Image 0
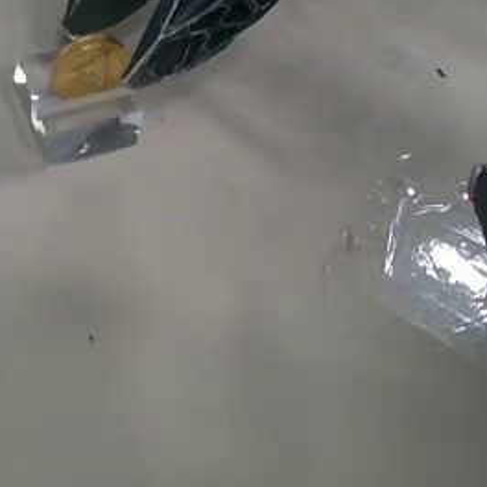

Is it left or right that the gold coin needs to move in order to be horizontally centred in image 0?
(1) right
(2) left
(1)

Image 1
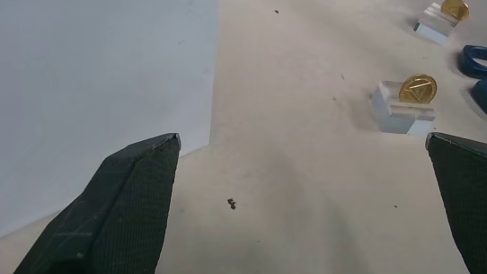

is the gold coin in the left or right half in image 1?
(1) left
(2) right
(2)

